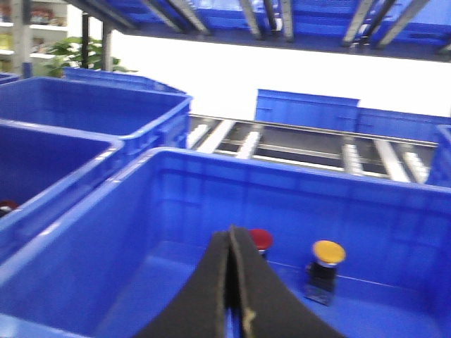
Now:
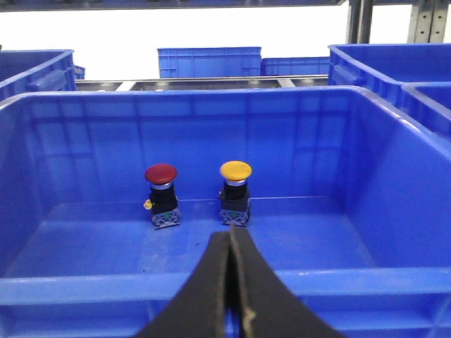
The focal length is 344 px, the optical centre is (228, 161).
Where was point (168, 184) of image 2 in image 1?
[262, 251]
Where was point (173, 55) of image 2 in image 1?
[271, 96]
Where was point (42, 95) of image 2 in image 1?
[174, 151]
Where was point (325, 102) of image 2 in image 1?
[431, 202]
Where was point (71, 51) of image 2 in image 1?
[191, 98]
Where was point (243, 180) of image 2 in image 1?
[334, 263]
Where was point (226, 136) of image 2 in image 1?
[323, 214]
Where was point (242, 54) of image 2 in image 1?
[339, 104]
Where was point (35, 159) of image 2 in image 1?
[156, 201]
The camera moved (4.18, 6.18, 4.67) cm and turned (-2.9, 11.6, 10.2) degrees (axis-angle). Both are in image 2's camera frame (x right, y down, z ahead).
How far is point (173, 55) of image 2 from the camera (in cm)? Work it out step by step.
Same point in image 1: (271, 96)
Lens distortion: small
Corrected for the turn = (271, 96) rotated by (2.9, -11.6, -10.2) degrees = (188, 77)
Shift in y = 77 - 55 = 22 px
Pixels from centre = 77 - 161 = -84 px
Depth = (focal length * move down - pixels from centre * move ahead) / shift = (344 * 6.18 - (-84) * 4.67) / 22 = (2125.92 - (-392.28)) / 22 = 2518.2 / 22 = 114.5 cm
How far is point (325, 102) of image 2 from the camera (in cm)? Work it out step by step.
Same point in image 1: (431, 202)
Lens distortion: small
Corrected for the turn = (431, 202) rotated by (2.9, -11.6, -10.2) degrees = (348, 154)
Shift in y = 154 - 102 = 52 px
Pixels from centre = 154 - 161 = -7 px
Depth = (focal length * move down - pixels from centre * move ahead) / shift = (344 * 6.18 - (-7) * 4.67) / 52 = (2125.92 - (-32.69)) / 52 = 2158.61 / 52 = 41.5 cm
